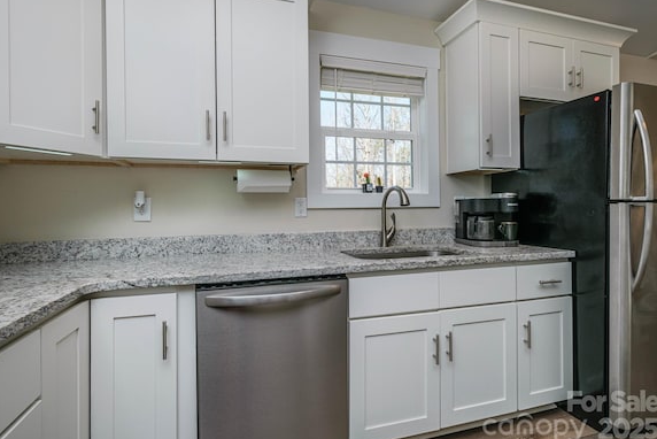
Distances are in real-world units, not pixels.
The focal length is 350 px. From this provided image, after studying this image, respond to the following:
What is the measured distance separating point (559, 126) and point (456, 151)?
21.7 inches

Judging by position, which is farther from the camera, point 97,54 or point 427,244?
point 427,244

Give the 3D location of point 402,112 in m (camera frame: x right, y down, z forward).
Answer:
(0.49, -0.72, 2.38)

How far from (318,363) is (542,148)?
1717 mm

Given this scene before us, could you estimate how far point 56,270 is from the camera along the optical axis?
55.4 inches

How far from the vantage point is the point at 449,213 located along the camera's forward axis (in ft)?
7.84

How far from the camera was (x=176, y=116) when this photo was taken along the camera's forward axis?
59.3 inches

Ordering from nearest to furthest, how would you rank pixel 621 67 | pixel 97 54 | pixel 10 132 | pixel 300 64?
pixel 10 132 → pixel 97 54 → pixel 300 64 → pixel 621 67

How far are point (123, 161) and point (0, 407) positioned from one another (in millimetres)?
1103

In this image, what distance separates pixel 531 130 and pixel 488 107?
296mm

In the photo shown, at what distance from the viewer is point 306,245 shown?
79.3 inches

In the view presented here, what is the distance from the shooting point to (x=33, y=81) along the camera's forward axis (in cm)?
118

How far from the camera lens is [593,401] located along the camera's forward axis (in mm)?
1833

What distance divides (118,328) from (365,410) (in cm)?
105

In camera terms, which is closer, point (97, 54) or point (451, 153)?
point (97, 54)

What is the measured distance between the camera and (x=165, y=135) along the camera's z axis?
150 centimetres

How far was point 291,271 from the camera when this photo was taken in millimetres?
1390

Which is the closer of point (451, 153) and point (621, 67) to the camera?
point (451, 153)

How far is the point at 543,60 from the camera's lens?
85.3 inches

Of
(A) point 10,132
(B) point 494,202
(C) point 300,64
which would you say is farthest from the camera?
(B) point 494,202

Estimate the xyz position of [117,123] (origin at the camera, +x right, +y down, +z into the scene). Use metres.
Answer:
(-0.87, -0.40, 1.43)

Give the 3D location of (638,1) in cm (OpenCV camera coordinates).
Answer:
(194, -137, 226)

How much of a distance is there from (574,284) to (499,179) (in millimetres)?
799
